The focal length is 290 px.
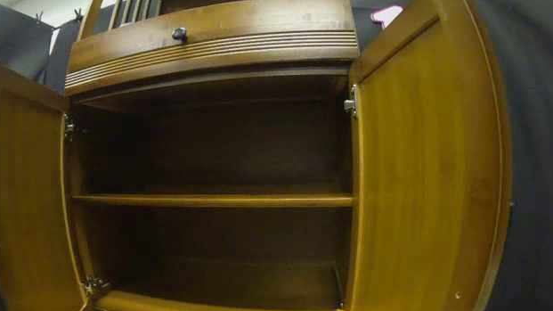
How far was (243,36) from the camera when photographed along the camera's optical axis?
0.42 metres

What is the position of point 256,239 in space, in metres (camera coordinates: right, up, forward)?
(-0.056, -0.283, 0.815)

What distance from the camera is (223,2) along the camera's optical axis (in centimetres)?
83.6

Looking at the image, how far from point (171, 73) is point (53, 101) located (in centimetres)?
25.6

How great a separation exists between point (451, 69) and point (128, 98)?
1.872ft

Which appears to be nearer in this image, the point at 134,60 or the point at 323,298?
the point at 134,60

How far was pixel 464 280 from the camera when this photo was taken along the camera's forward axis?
5.41 inches

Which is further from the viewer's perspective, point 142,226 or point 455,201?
point 142,226

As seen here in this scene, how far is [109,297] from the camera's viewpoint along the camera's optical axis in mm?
512

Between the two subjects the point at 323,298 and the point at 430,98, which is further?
the point at 323,298

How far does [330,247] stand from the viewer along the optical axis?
791 mm

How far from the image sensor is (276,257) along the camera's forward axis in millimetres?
807

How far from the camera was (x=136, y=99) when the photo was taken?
22.00 inches

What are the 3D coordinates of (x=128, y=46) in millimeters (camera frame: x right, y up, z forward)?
(-267, 239, 445)

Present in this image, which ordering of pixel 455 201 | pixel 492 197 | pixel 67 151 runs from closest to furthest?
pixel 492 197 → pixel 455 201 → pixel 67 151

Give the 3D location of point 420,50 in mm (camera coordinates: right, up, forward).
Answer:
(119, 101, 199)

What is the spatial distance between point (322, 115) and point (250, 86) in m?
0.34

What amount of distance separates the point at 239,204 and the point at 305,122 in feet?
1.47

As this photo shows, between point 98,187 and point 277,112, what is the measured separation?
0.53m

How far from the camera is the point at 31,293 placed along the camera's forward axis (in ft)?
0.98

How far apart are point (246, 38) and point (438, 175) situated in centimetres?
36.6

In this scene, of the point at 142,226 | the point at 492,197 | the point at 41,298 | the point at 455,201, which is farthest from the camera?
the point at 142,226

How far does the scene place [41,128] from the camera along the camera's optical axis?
39.3cm
